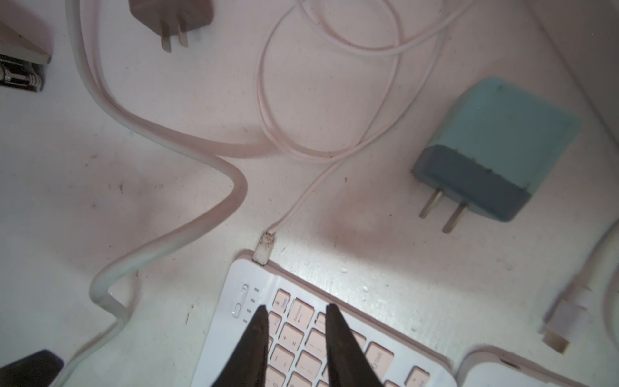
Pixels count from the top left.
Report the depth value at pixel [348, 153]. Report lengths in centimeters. ~12.7 cm
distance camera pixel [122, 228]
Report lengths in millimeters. ~177 mm
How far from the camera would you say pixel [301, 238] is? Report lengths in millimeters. ~141 mm
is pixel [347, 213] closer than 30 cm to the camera yes
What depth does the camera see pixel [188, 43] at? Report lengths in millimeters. ~148 mm
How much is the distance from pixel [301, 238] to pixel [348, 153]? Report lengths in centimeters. ~5.8 cm
